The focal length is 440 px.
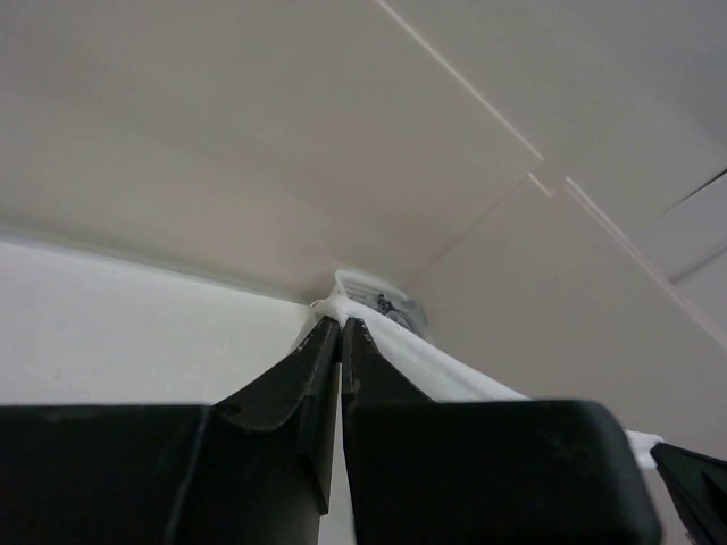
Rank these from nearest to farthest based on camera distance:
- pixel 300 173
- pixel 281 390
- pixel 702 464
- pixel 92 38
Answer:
1. pixel 281 390
2. pixel 702 464
3. pixel 92 38
4. pixel 300 173

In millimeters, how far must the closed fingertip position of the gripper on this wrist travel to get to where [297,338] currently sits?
742

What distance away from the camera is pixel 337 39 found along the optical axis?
57.9cm

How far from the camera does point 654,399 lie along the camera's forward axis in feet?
2.315

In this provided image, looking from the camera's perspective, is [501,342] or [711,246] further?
[711,246]

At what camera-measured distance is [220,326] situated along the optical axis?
2.515 ft

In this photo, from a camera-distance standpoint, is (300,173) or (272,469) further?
(300,173)

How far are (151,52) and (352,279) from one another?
1.951 feet

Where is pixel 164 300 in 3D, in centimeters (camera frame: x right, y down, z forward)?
(-31.2, 3.5, 72.2)

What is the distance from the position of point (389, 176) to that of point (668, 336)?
1.748 feet

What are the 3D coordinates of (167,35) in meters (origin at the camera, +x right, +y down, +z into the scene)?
(-0.215, -0.279, 0.503)

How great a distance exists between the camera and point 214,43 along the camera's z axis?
0.528 m

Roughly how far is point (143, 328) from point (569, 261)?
75.8 cm

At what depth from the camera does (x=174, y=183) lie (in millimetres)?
658

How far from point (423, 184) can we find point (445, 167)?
0.171 feet

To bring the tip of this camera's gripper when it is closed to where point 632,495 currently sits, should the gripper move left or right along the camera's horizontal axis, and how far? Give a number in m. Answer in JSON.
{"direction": "right", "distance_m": 0.024}

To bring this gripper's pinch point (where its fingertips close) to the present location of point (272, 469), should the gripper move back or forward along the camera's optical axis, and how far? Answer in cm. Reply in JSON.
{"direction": "back", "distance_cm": 9.9}

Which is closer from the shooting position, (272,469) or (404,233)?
(272,469)

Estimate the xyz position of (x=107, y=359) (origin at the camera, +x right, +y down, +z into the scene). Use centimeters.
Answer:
(-33.3, 10.8, 59.1)

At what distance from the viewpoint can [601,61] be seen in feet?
2.543

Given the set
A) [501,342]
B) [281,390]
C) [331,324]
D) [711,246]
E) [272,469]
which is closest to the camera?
[272,469]

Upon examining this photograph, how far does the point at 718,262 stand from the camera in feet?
3.907

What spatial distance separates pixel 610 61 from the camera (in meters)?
0.782

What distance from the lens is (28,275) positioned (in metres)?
0.596

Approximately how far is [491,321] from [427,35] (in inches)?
22.50

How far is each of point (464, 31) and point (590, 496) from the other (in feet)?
2.418

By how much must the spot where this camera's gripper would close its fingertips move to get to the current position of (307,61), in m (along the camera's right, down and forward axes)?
(-0.059, -0.305, 0.436)
